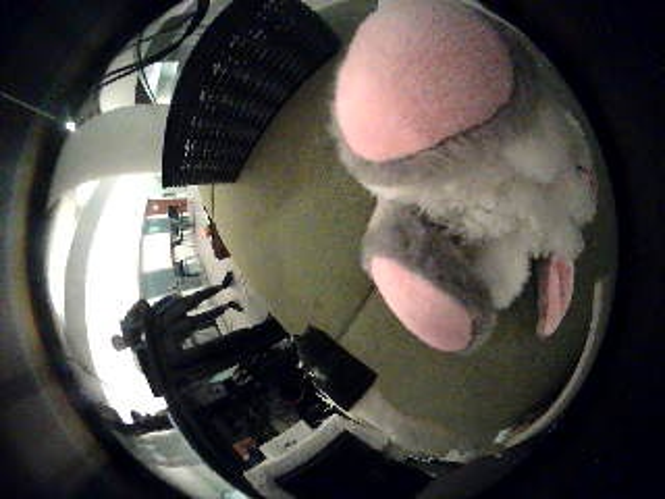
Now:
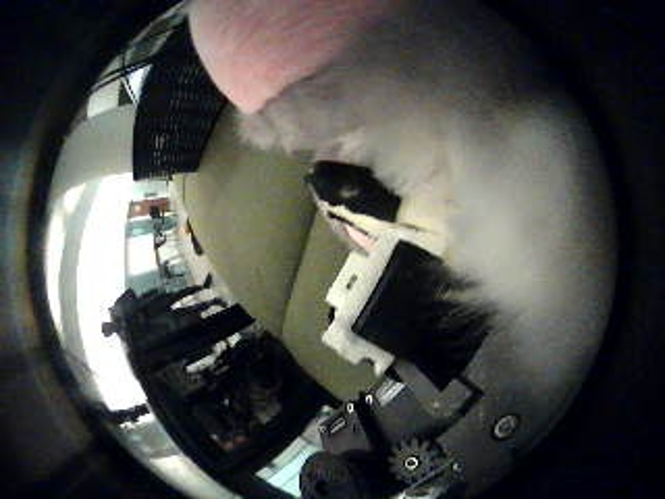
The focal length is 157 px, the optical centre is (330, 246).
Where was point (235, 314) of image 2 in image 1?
[271, 331]
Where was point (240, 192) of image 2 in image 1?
[299, 217]
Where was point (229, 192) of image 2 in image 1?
[283, 214]
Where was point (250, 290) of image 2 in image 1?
[299, 314]
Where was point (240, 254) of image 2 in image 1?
[291, 279]
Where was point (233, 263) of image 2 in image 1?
[280, 285]
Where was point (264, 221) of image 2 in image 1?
[333, 253]
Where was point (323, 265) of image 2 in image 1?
hidden
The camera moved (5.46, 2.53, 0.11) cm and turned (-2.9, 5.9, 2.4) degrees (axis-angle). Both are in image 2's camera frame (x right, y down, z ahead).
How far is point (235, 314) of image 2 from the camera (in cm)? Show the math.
In image 1: (271, 331)
Lens distortion: too large to triangulate
Estimated depth ≈ 30.7 cm
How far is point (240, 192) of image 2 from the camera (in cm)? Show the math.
In image 1: (299, 217)
Lens distortion: too large to triangulate
Estimated depth ≈ 16.8 cm
